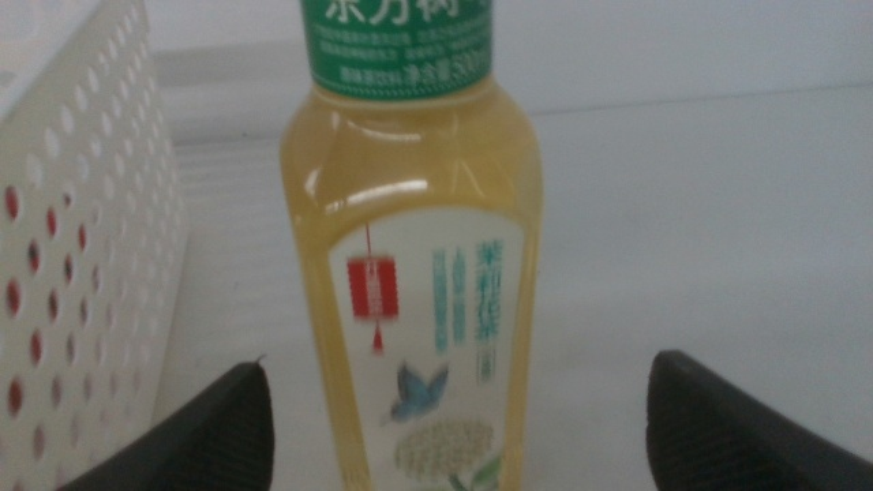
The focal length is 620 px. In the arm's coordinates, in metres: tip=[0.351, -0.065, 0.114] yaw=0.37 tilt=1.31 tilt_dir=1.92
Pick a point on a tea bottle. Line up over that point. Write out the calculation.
Tea bottle: pixel (408, 273)
Going straight down, the gripper lands: below the image
Offset right in the image ≈ -0.011 m
Offset up in the image ≈ 0.026 m
Image right, in the arm's axes = (cos(yaw), sin(yaw)) = (cos(0.37), sin(0.37)) = (0.932, 0.362)
Image up, in the arm's axes = (-sin(yaw), cos(yaw)) = (-0.362, 0.932)
Move = offset right * image right + offset up * image up = -0.011 * (0.932, 0.362) + 0.026 * (-0.362, 0.932) = (-0.020, 0.020) m
Goal = tip + move = (0.351, -0.065) + (-0.020, 0.020) = (0.331, -0.045) m
Length of the move = sqrt((-0.020)^2 + 0.020^2) = 0.028 m
Already lined up (within 0.02 m)? 0.028 >= 0.02, so no
